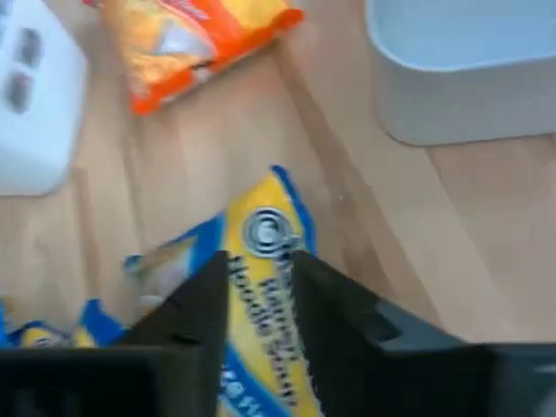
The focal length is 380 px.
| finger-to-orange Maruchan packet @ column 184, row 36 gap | 18 centimetres |
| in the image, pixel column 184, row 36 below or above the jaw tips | above |
